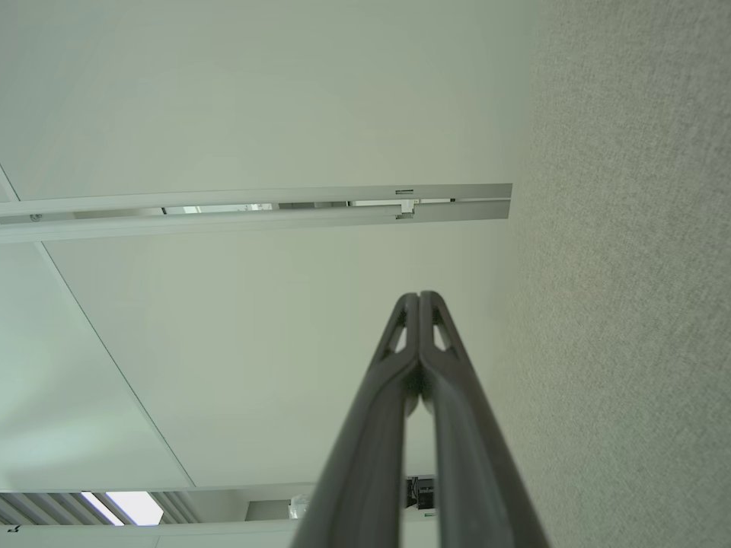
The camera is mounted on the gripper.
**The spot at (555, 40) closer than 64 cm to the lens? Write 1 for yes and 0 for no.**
1

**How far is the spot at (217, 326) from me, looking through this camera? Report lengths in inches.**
37.7 in

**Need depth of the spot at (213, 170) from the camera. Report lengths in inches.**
29.4 in

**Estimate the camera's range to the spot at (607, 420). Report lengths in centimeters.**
21.8 cm

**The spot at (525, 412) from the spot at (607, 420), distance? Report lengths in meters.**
0.158 m

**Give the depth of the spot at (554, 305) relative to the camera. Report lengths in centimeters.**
28.4 cm

